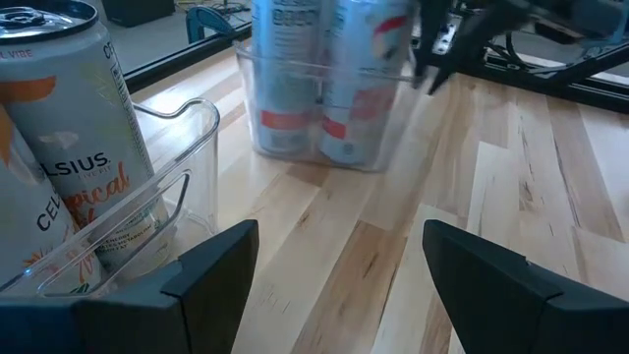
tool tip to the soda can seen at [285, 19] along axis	171 mm
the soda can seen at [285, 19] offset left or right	left by 35 mm
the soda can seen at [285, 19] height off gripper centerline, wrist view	up by 88 mm
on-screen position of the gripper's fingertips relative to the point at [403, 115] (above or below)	below
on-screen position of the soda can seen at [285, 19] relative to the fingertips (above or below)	above
